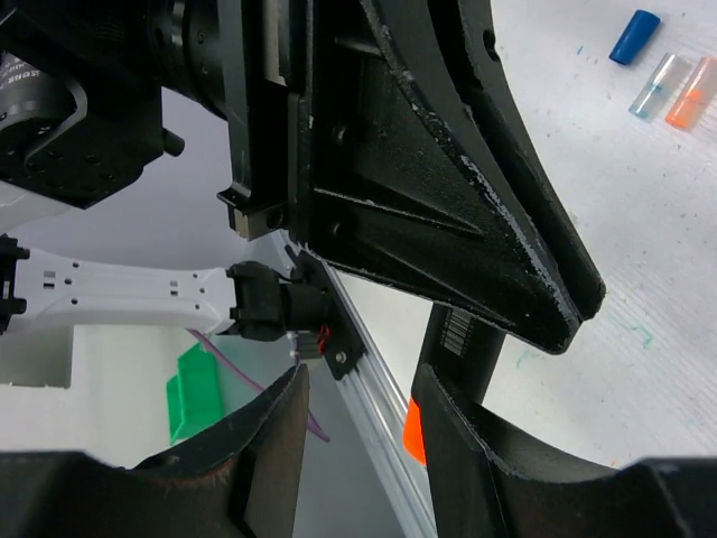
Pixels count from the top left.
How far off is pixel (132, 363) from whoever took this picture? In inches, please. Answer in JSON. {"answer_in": 61.6}
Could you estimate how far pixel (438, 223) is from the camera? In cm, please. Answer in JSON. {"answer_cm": 11.5}
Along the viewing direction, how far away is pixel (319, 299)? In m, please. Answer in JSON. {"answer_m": 0.573}
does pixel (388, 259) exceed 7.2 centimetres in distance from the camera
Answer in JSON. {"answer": true}
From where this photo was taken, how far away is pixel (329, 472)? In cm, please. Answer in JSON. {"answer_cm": 58.1}
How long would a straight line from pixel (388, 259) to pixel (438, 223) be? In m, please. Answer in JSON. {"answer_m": 0.022}
